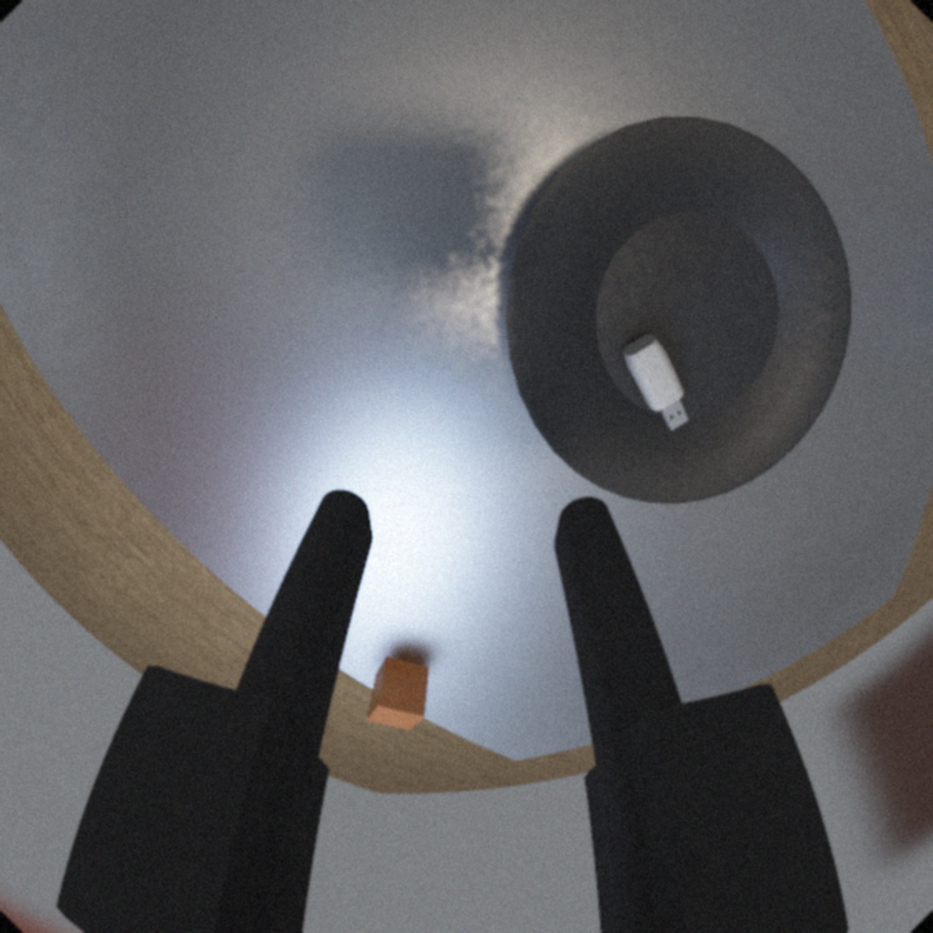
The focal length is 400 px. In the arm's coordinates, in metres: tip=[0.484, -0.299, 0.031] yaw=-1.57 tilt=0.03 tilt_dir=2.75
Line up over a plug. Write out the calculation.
Plug: at (657, 379)
Where the gripper would land: (469, 417)
Error right in the picture ~ 0.065 m
Error up in the picture ~ 0.028 m
Picture right, in the arm's axes = (cos(yaw), sin(yaw)) = (cos(-1.57), sin(-1.57)) = (0.001, -1.000)
Picture up, in the arm's axes = (-sin(yaw), cos(yaw)) = (1.000, 0.001)
Move = error right * picture right + error up * picture up = 0.065 * (0.001, -1.000) + 0.028 * (1.000, 0.001) = (0.028, -0.065) m
Target = tip + move = (0.484, -0.299) + (0.028, -0.065) = (0.512, -0.364) m
Distance to move = sqrt(0.028**2 + (-0.065)**2) = 0.071 m
Already lined up (within 0.02 m)? 0.071 >= 0.02, so no
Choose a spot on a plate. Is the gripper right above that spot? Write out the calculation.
Plate: at (692, 280)
Where the gripper would land: (469, 417)
Error right in the picture ~ 0.078 m
Error up in the picture ~ 0.064 m
Picture right, in the arm's axes = (cos(yaw), sin(yaw)) = (cos(-1.57), sin(-1.57)) = (0.001, -1.000)
Picture up, in the arm's axes = (-sin(yaw), cos(yaw)) = (1.000, 0.001)
Move = error right * picture right + error up * picture up = 0.078 * (0.001, -1.000) + 0.064 * (1.000, 0.001) = (0.064, -0.078) m
Target = tip + move = (0.484, -0.299) + (0.064, -0.078) = (0.548, -0.377) m
Distance to move = sqrt(0.064**2 + (-0.078)**2) = 0.101 m
Lined up (within 0.02 m)? 0.101 >= 0.02, so no
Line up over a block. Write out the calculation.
Block: at (399, 693)
Where the gripper would land: (469, 417)
Error right in the picture ~ -0.040 m
Error up in the picture ~ -0.190 m
Picture right, in the arm's axes = (cos(yaw), sin(yaw)) = (cos(-1.57), sin(-1.57)) = (0.001, -1.000)
Picture up, in the arm's axes = (-sin(yaw), cos(yaw)) = (1.000, 0.001)
Move = error right * picture right + error up * picture up = -0.040 * (0.001, -1.000) + (-0.190) * (1.000, 0.001) = (-0.190, 0.040) m
Target = tip + move = (0.484, -0.299) + (-0.190, 0.040) = (0.294, -0.259) m
Distance to move = sqrt((-0.190)**2 + 0.040**2) = 0.194 m
Already lined up (within 0.02 m)? 0.194 >= 0.02, so no
